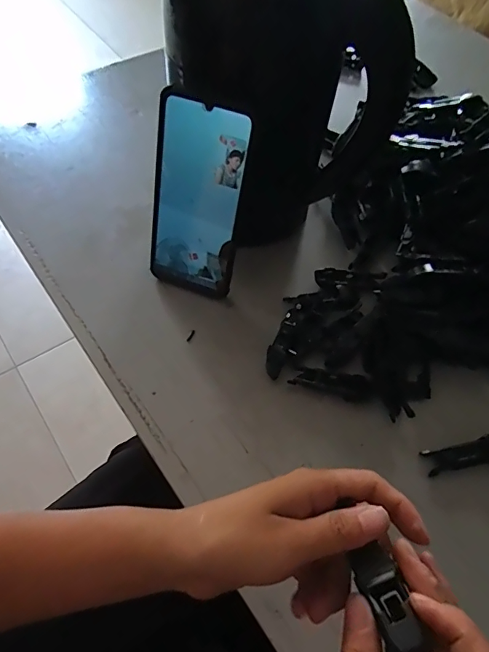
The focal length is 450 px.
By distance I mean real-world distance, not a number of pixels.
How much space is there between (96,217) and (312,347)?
0.918 ft

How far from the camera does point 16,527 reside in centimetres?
24.6

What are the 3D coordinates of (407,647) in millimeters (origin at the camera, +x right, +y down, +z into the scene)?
(73, 144, 200)

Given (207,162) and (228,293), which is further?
(228,293)

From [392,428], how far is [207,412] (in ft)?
0.506

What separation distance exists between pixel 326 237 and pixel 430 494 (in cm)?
27.0

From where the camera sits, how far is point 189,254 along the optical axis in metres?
0.416

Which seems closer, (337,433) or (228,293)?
(337,433)

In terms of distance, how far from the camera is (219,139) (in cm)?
34.9

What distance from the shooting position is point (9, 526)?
247mm

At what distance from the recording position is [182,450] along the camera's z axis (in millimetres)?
358

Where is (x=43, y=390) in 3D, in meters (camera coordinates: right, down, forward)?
(-0.432, 0.137, 0.963)

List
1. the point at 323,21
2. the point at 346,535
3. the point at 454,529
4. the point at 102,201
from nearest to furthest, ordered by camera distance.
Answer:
1. the point at 346,535
2. the point at 323,21
3. the point at 454,529
4. the point at 102,201

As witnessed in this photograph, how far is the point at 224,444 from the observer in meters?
0.365

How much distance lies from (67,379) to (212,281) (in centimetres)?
68.5

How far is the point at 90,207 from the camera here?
50.6 centimetres

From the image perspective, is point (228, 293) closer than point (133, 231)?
Yes

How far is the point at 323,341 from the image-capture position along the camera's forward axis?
0.404m

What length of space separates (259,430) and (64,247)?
27.9 cm

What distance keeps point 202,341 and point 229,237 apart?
0.314 feet

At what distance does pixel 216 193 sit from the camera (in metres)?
0.374

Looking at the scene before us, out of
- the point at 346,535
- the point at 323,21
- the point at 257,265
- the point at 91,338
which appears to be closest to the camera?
the point at 346,535

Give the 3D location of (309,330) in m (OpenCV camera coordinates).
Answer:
(0.059, 0.004, 0.408)
